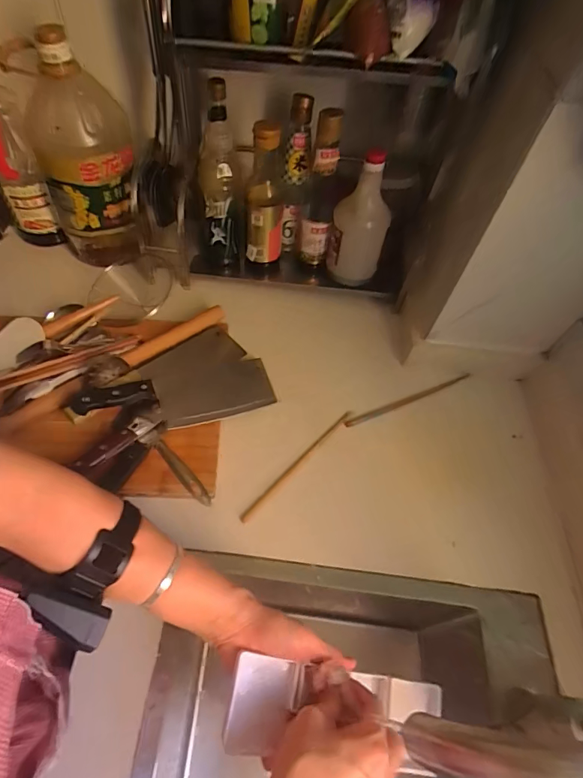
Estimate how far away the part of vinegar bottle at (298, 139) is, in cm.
65.5
